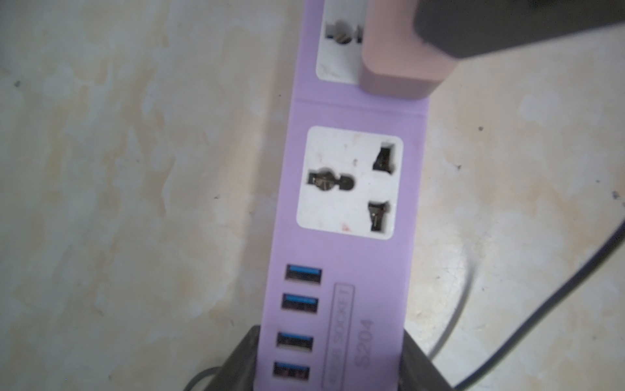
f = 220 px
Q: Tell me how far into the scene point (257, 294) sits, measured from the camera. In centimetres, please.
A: 9.6
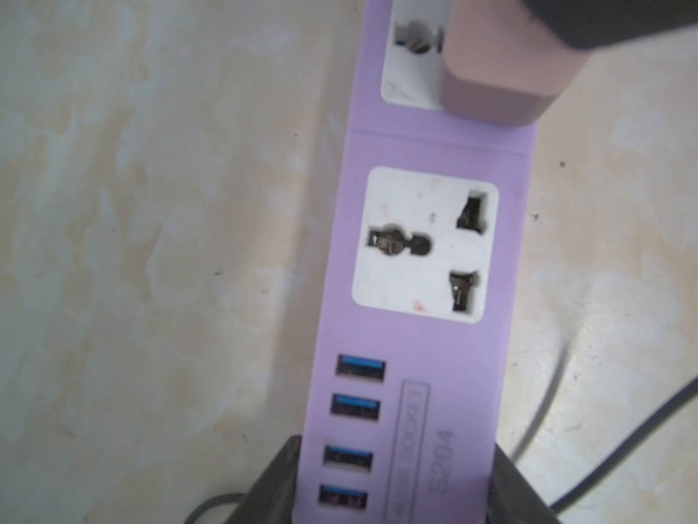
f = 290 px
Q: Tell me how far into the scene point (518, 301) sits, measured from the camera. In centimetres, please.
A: 9.1
